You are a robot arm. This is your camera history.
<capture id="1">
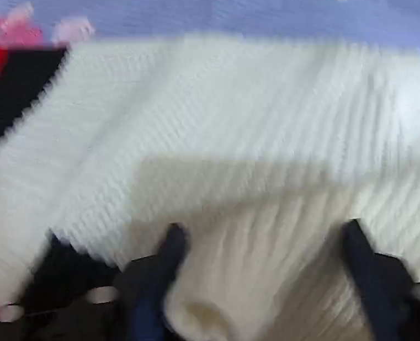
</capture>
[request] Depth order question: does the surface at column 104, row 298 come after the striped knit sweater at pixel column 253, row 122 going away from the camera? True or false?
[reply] false
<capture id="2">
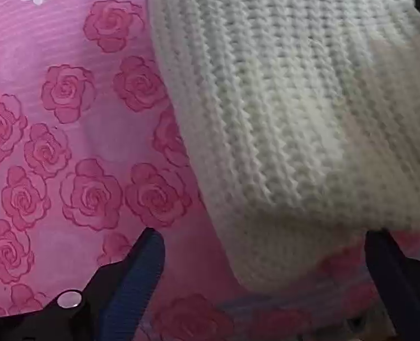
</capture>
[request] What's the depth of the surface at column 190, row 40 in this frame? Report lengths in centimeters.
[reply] 11.8
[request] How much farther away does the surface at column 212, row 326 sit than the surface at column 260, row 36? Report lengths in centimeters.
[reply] 3.7
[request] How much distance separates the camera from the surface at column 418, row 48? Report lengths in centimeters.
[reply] 10.0
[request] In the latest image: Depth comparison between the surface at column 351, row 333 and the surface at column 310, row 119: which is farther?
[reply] surface at column 351, row 333
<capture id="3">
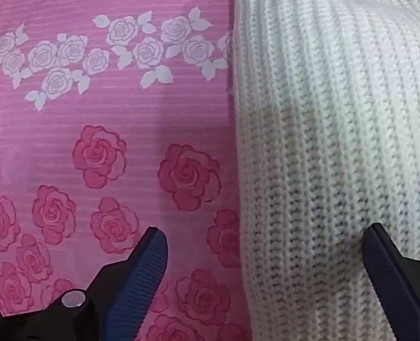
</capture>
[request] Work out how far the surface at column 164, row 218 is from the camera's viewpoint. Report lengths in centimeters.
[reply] 19.0
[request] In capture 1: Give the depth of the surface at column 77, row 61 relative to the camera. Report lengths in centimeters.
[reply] 19.3
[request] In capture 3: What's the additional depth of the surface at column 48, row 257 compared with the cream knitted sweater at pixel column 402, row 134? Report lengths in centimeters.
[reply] 6.9
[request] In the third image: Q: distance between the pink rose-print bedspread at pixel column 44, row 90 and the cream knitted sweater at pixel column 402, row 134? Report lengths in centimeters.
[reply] 21.7
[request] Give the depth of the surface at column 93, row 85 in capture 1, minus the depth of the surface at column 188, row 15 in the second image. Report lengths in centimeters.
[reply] 6.2
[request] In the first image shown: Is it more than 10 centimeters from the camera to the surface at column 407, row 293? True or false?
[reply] false
